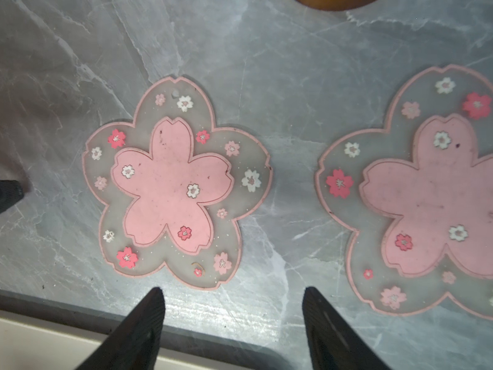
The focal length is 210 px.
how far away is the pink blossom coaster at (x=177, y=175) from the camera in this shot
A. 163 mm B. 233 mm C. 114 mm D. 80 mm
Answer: A. 163 mm
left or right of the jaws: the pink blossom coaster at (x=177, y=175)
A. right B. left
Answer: B. left
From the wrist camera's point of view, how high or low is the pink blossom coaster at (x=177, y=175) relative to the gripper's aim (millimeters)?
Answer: Up by 17 mm
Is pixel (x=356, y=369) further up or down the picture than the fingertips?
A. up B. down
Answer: B. down
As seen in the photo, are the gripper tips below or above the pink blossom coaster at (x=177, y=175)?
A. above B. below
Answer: B. below
